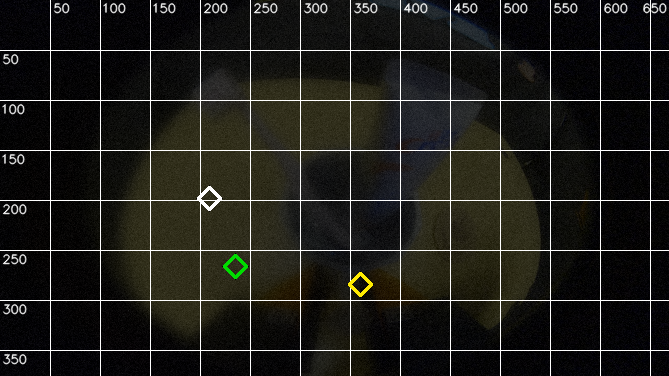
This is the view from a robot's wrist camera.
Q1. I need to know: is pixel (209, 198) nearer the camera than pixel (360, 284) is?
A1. No

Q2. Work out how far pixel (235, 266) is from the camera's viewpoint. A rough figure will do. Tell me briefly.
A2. That's 0.14 m.

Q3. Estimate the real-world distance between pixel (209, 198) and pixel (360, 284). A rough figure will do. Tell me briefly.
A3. approx 0.21 m

